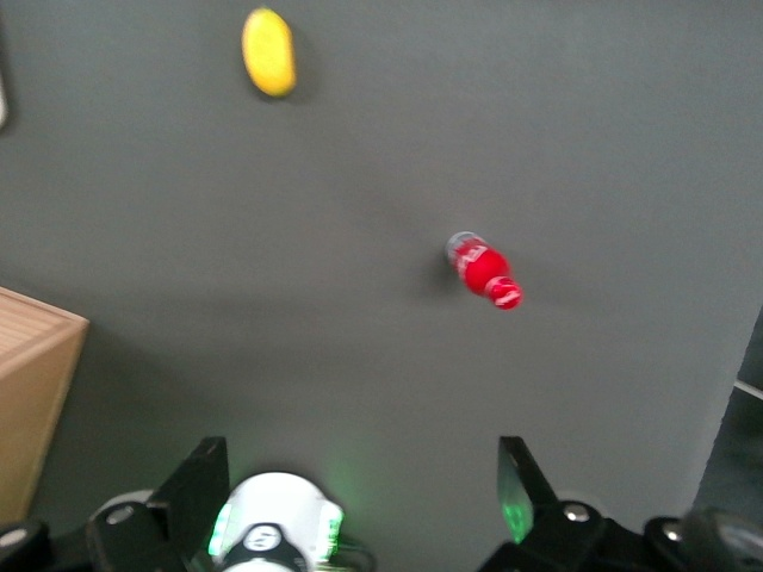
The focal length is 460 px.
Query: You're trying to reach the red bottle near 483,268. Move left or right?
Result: Right
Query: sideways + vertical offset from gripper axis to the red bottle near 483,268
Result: 10.5 cm to the right and 3.2 cm up
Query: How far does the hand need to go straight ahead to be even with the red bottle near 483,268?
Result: 31.2 cm
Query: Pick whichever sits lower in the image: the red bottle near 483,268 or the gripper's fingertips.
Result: The gripper's fingertips
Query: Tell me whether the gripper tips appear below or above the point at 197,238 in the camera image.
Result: Below
